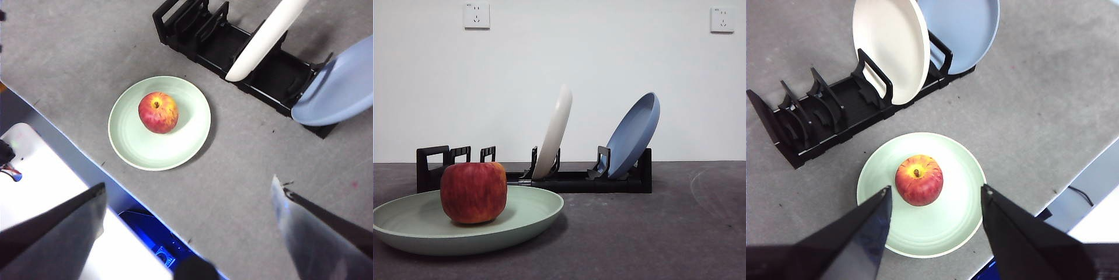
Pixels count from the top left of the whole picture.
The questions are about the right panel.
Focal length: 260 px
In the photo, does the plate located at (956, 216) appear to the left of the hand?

no

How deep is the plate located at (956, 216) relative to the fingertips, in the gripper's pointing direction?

226 mm

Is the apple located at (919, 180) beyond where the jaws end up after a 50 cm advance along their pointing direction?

no

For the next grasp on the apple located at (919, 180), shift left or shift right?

left

